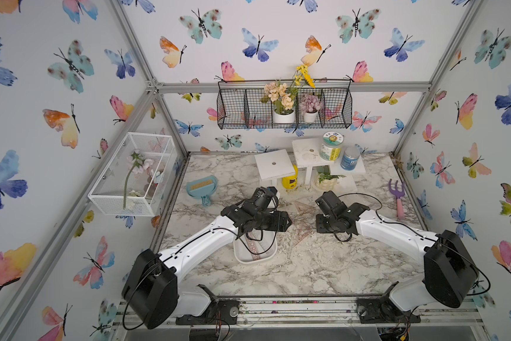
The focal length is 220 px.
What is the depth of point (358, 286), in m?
0.812
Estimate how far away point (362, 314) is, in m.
0.745
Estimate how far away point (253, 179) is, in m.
1.125
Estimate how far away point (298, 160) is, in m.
0.894
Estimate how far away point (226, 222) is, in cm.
55.1
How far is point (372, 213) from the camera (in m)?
0.594
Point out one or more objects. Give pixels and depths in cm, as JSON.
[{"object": "blue lid jar", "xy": [349, 160], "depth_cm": 90.3}, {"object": "teal dustpan brush", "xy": [198, 189], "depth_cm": 106.5}, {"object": "green lid jar", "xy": [330, 149], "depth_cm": 84.0}]
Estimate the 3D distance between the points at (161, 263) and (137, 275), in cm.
4.9
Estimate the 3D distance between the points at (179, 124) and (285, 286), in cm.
90.5
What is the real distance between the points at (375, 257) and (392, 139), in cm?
63.3
